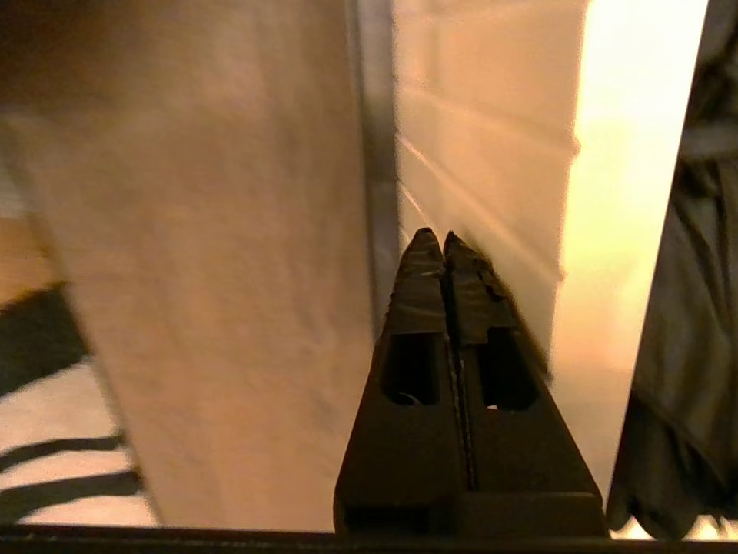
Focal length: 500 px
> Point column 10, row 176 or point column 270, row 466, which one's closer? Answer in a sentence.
Point column 10, row 176 is closest.
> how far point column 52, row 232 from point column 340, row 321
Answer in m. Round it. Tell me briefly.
Approximately 0.28 metres.
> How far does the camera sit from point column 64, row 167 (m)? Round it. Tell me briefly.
Somewhere near 0.44 metres.
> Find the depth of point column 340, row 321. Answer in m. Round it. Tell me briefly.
Close to 0.55 metres.
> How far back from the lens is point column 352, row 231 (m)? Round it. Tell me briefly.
Looks like 0.51 metres.
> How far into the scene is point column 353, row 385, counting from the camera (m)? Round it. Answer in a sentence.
It's 0.59 metres away.
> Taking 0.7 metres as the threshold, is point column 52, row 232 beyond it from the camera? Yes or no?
no
